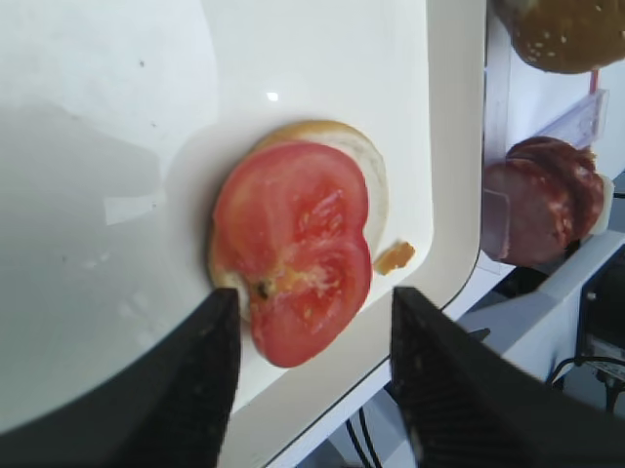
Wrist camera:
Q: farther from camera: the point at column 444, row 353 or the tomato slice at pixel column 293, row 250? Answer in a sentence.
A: The tomato slice at pixel column 293, row 250 is the more distant one.
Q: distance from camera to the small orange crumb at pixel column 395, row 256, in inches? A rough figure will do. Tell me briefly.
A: Maybe 10 inches.
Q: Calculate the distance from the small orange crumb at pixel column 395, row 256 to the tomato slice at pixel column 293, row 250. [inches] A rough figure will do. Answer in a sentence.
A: I get 4 inches.
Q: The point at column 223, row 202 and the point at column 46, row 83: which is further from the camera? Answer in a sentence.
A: I'd go with the point at column 223, row 202.
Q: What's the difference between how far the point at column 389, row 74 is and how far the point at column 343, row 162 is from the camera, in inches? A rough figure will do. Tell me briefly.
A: Approximately 2 inches.
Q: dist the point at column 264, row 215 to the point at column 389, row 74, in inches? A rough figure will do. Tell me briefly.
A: About 4 inches apart.
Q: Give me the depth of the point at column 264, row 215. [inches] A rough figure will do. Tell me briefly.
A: Roughly 6 inches.
